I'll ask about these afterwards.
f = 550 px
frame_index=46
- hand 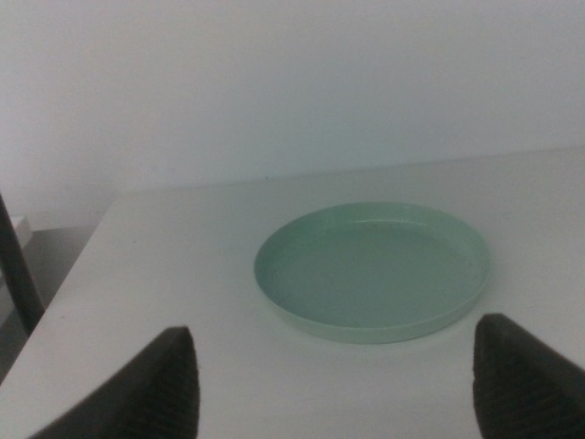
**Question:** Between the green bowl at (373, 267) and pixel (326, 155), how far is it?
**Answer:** 8.9 inches

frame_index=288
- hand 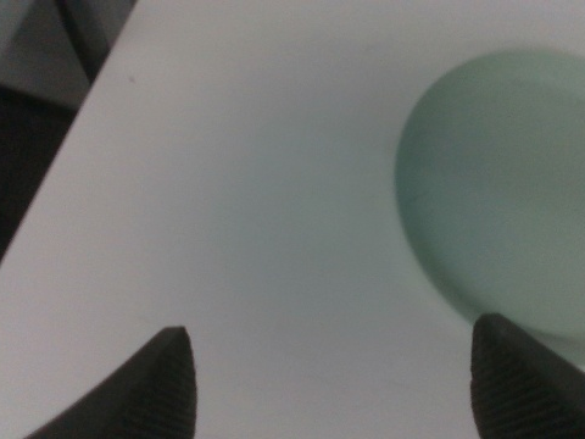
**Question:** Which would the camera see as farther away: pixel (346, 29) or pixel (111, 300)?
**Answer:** Pixel (346, 29)

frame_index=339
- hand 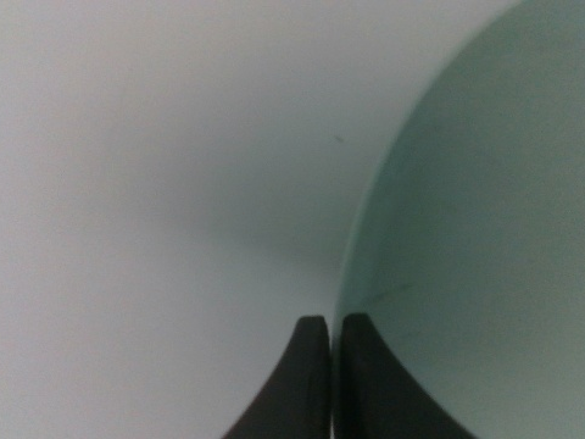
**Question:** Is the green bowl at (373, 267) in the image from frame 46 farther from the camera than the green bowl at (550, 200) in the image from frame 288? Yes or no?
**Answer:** Yes

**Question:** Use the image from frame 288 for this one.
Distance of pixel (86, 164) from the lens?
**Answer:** 12.2 inches

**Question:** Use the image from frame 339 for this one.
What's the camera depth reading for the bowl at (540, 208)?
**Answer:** 6.4 inches

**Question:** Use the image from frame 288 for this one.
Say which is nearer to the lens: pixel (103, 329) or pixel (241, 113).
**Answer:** Pixel (103, 329)

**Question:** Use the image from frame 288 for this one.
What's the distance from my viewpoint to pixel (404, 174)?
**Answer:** 12.6 inches

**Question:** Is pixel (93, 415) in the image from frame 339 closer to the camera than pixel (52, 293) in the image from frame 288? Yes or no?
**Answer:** Yes

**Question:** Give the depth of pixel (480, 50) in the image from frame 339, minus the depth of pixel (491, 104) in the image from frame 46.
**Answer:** -18.1 inches

